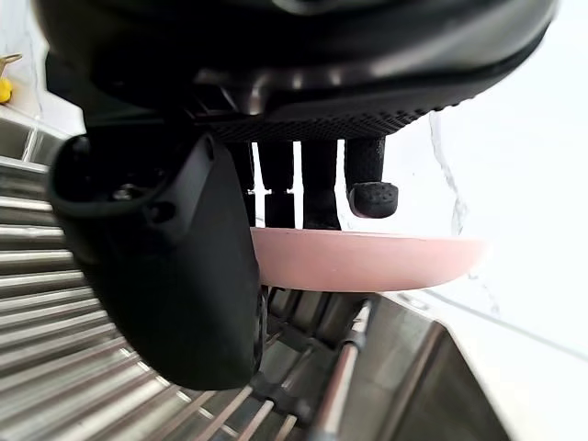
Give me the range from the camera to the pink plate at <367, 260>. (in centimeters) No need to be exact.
9 cm
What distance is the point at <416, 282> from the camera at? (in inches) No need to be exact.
4 in
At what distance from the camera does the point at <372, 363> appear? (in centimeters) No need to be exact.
14 cm
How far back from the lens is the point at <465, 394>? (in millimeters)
160 mm
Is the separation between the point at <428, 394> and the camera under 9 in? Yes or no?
yes
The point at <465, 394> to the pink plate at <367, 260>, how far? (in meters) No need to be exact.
0.13 m
